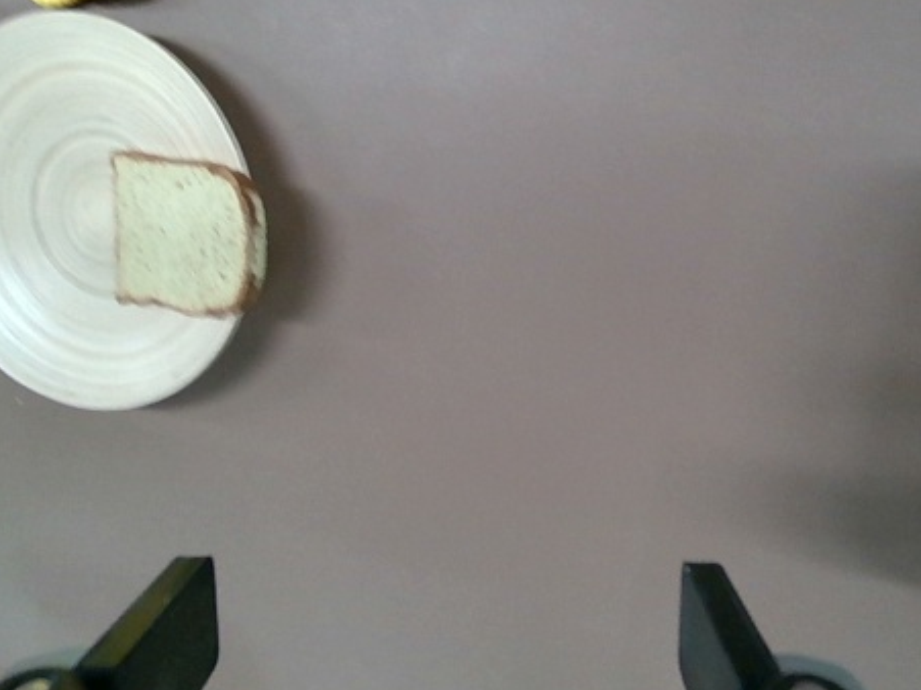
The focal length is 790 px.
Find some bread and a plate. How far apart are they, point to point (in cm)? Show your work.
Bread: at (186, 231), depth: about 55.8 cm
Plate: at (23, 186), depth: about 62.9 cm
Difference across the image: about 16.7 cm
Depth difference = 62.9 - 55.8 = 7.1 cm
Total distance = sqrt(difference across the image^2 + depth difference^2) = sqrt(16.7^2 + 7.1^2) = 18.1 cm
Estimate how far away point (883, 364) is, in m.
0.508
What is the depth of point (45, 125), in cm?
61.2
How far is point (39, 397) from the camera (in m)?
0.683
